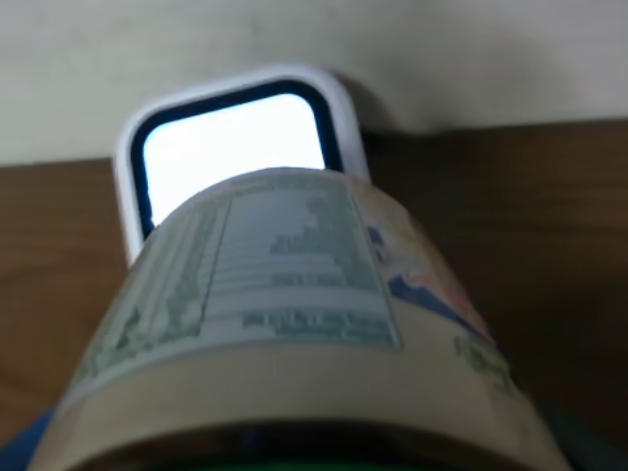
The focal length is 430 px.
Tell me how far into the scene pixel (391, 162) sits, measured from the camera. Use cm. Pixel (391, 162) sits about 22.8 centimetres away.
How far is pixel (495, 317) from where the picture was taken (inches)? It's roughly 7.6 inches from the lens.
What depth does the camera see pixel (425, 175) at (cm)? 22.3 centimetres or so.
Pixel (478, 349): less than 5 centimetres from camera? nope
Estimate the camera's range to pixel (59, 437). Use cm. Depth: 5.4 centimetres.
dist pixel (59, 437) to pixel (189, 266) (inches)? I get 1.2 inches.
